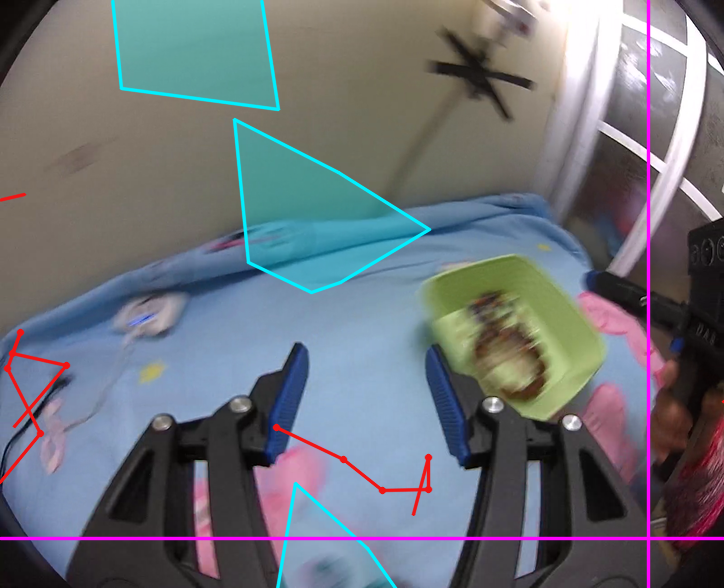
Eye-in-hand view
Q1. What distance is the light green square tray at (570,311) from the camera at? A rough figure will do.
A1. about 0.25 m

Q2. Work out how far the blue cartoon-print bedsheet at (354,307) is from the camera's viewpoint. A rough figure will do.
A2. about 0.29 m

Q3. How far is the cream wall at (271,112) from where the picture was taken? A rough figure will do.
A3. about 0.23 m

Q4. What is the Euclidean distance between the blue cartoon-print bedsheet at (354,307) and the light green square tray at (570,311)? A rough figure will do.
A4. about 0.25 m

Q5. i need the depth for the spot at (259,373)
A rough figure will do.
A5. about 0.23 m

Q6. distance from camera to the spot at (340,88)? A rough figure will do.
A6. about 0.24 m

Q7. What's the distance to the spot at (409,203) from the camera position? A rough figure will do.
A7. about 0.40 m

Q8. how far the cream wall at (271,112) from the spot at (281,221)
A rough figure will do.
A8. about 0.13 m

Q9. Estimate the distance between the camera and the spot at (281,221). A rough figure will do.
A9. about 0.31 m

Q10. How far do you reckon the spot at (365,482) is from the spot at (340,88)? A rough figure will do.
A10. about 0.37 m

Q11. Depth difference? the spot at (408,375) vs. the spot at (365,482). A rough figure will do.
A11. about 0.07 m

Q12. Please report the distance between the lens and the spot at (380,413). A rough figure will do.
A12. about 0.22 m

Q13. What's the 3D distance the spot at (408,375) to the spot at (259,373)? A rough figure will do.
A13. about 0.14 m

